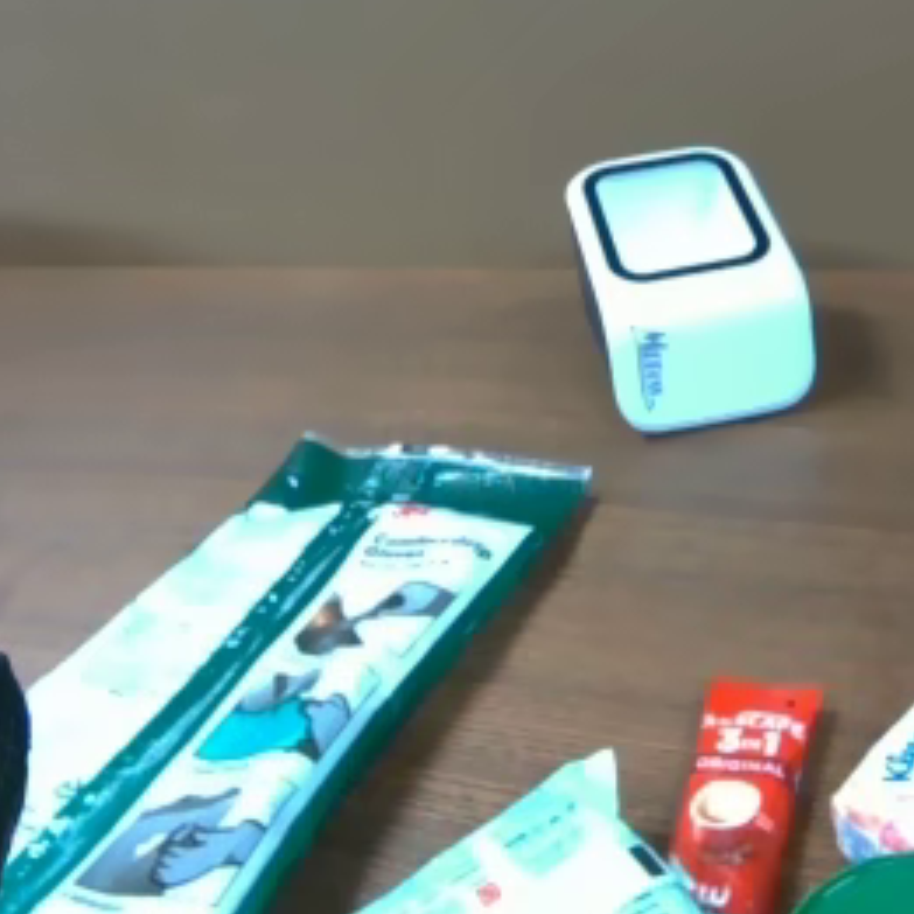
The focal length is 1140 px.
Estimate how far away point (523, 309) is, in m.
0.620
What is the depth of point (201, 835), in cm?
29.5
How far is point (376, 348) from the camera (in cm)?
60.3
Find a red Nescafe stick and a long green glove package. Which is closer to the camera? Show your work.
Red Nescafe stick: pixel (737, 817), depth ≈ 29.5 cm
Long green glove package: pixel (239, 691), depth ≈ 35.4 cm
Comparison: 29.5 < 35.4
Answer: red Nescafe stick
